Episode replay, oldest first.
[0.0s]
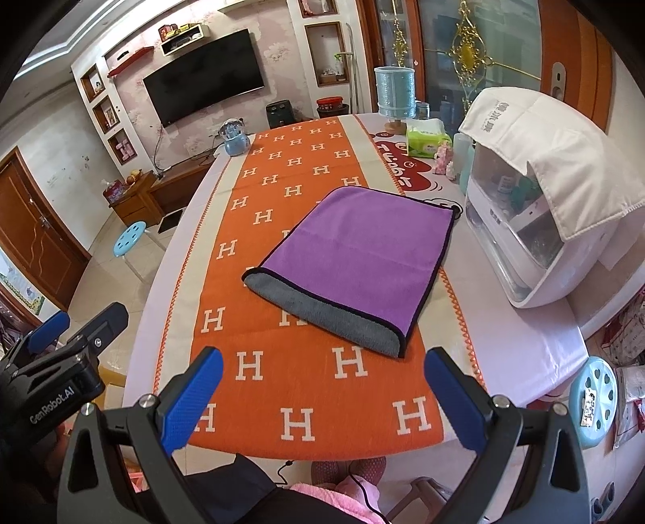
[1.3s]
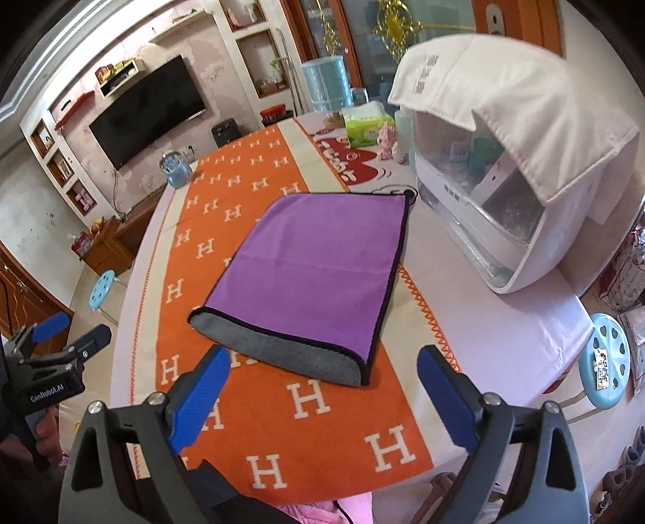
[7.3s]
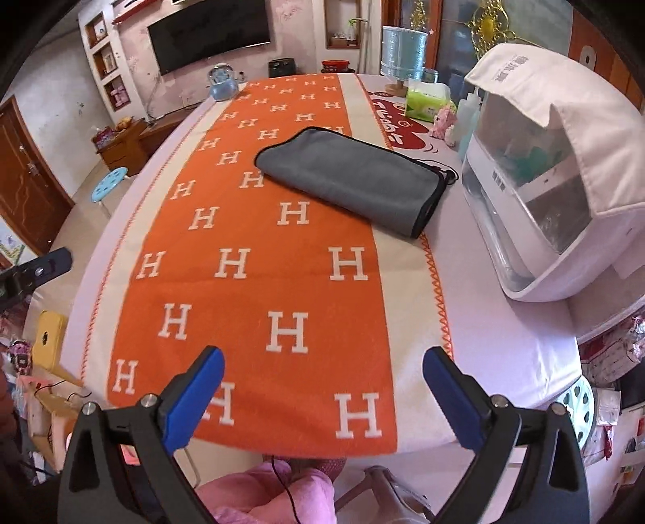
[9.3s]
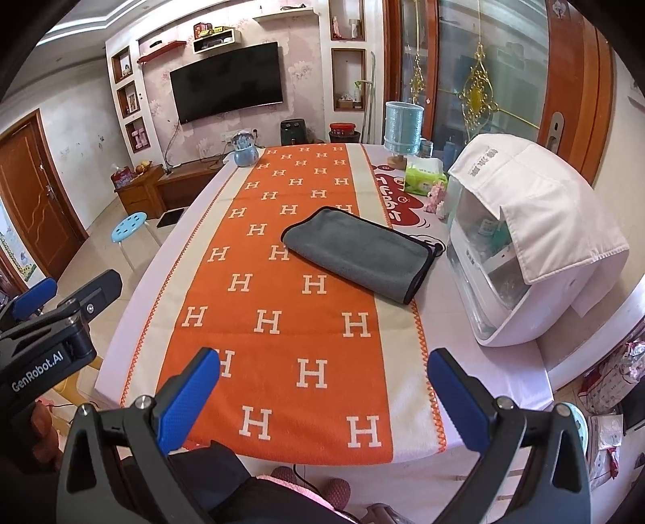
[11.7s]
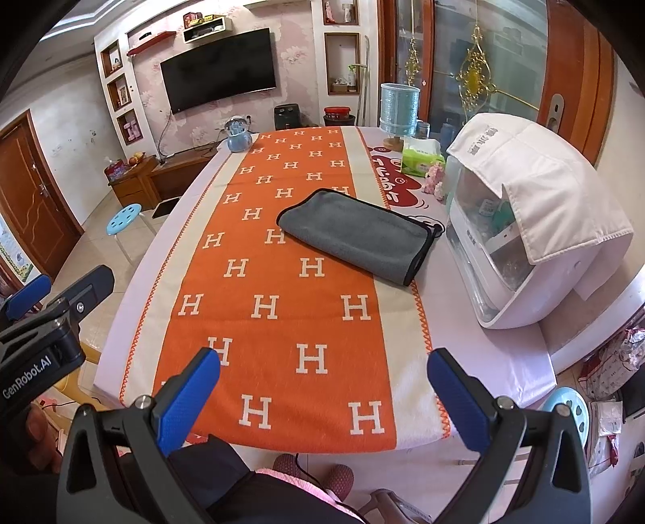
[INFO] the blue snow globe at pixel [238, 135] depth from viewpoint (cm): 83
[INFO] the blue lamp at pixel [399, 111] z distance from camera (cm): 67
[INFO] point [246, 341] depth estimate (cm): 37
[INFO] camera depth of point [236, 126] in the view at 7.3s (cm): 53
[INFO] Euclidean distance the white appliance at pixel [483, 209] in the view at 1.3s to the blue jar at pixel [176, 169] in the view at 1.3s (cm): 95
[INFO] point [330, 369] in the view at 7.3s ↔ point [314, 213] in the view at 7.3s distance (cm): 21
